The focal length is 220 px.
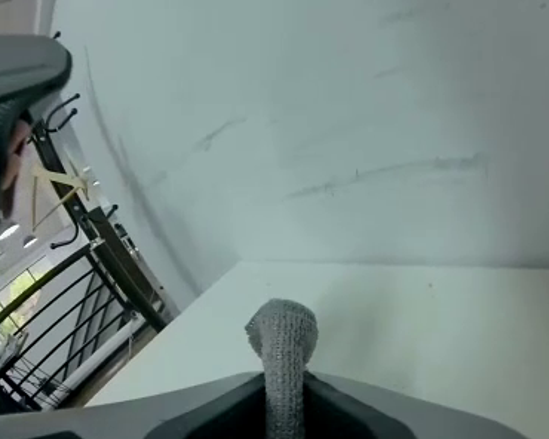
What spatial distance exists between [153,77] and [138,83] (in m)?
0.078

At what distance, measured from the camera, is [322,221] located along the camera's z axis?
0.360 m

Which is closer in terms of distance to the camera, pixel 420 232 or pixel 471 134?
pixel 471 134

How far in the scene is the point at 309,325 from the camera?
0.095 meters

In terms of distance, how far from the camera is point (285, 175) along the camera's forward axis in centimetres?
36.5

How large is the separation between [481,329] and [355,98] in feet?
0.951

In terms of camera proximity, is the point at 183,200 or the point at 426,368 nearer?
the point at 426,368

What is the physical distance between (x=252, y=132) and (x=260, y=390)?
14.24 inches

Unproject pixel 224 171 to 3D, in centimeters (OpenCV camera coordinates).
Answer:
(-9.7, -9.7, 44.5)

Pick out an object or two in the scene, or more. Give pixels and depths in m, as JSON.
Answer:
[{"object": "grey cloth", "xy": [281, 402], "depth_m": 0.072}]

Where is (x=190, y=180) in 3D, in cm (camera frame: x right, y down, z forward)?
(-19.9, -9.8, 53.0)

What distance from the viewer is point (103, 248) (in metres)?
0.617

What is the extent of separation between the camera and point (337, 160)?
0.303m

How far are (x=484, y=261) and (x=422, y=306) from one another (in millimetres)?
110

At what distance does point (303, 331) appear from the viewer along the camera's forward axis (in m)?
0.093

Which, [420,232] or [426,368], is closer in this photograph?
[426,368]

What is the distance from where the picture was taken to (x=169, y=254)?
2.767 ft

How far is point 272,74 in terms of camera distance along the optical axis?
11.97 inches
